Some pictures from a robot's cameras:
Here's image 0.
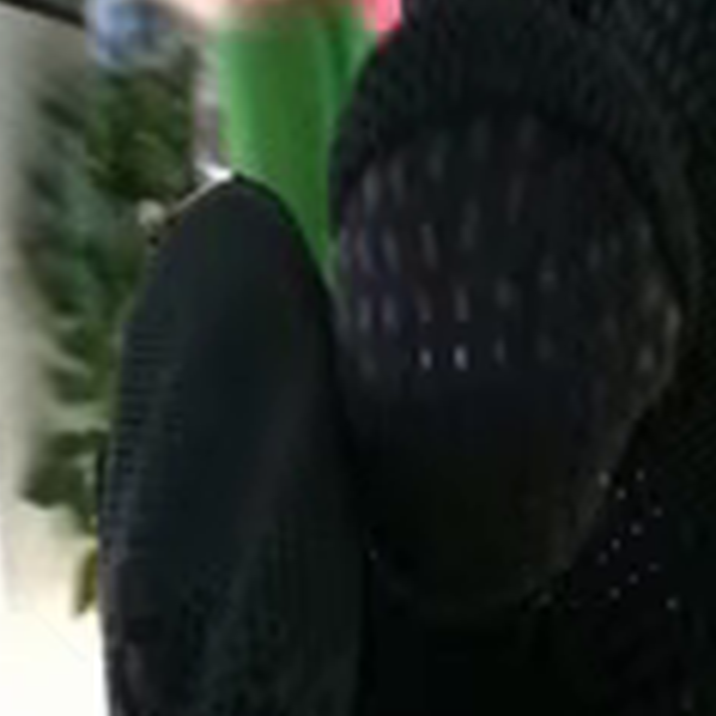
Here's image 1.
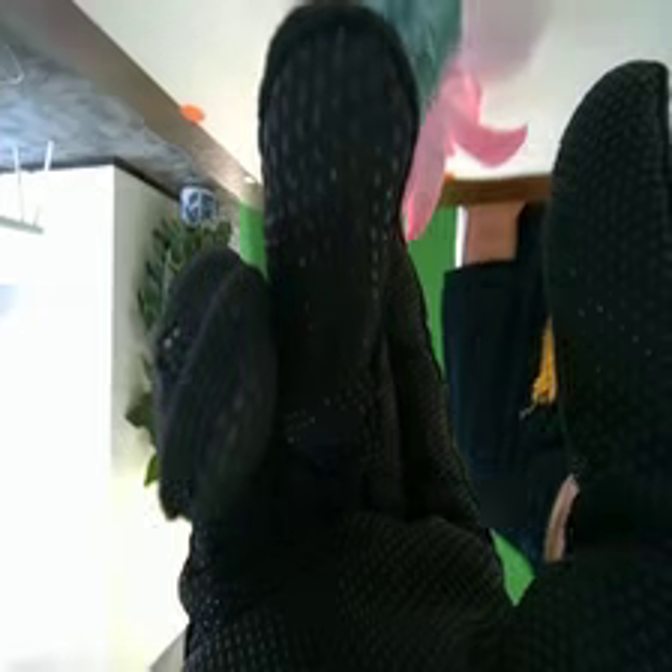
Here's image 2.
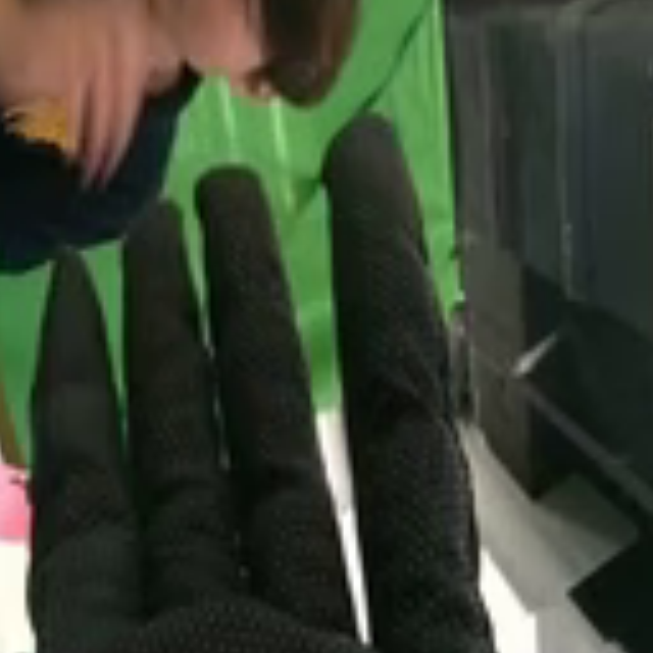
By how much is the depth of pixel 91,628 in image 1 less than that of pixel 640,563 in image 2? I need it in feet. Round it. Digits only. 3
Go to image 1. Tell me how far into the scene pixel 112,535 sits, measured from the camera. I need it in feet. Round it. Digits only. 8
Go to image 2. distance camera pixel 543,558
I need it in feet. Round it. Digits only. 12
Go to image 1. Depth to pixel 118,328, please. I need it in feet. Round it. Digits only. 8
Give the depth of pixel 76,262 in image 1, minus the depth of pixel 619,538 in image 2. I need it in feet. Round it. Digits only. -3
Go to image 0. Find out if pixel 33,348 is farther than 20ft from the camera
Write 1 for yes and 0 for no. 0
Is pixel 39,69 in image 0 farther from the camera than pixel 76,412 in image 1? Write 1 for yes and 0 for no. 1
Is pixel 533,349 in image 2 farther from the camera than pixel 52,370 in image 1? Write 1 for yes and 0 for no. 1
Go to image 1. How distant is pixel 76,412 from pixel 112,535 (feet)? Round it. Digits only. 2
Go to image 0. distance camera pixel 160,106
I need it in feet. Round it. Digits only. 9
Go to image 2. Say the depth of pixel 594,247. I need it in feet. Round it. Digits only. 8
